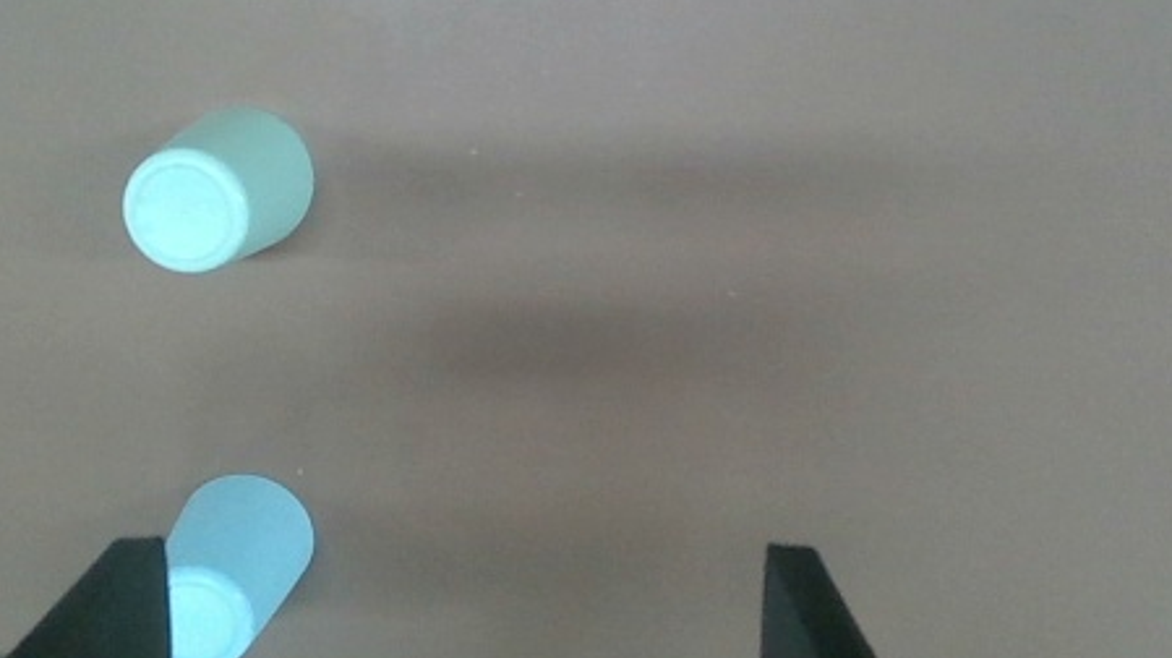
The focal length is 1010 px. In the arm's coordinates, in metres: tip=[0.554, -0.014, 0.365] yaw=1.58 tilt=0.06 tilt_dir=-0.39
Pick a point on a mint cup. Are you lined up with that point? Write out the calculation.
Mint cup: at (228, 189)
Where the gripper would land: (531, 197)
Offset right in the picture ≈ -0.130 m
Offset up in the picture ≈ 0.019 m
Picture right, in the arm's axes = (cos(yaw), sin(yaw)) = (cos(1.58), sin(1.58)) = (-0.009, 1.000)
Picture up, in the arm's axes = (-sin(yaw), cos(yaw)) = (-1.000, -0.009)
Move = offset right · picture right + offset up · picture up = -0.130 · (-0.009, 1.000) + 0.019 · (-1.000, -0.009) = (-0.018, -0.130) m
Goal = tip + move = (0.554, -0.014) + (-0.018, -0.130) = (0.536, -0.144) m
Length of the move = √((-0.018)² + (-0.130)²) = 0.131 m
Lined up (within 0.02 m)? 0.131 ≥ 0.02, so no
